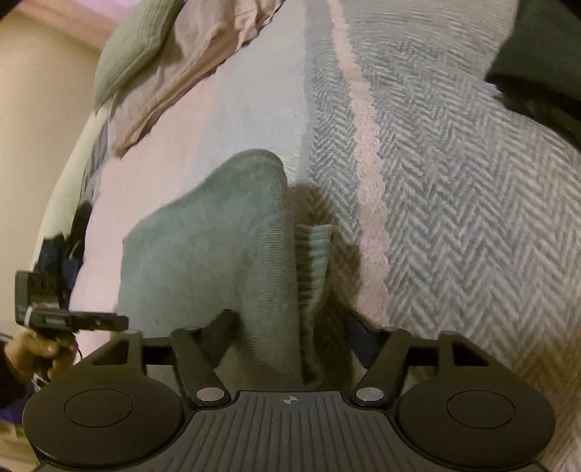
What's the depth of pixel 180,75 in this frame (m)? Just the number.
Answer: 0.527
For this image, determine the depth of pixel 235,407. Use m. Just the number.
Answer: 0.053
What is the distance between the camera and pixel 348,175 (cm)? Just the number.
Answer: 17.8
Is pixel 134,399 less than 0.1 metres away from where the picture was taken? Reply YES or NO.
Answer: YES.
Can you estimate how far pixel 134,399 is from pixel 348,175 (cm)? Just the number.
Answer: 17.5
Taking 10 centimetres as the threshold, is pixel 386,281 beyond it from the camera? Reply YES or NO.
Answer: YES.
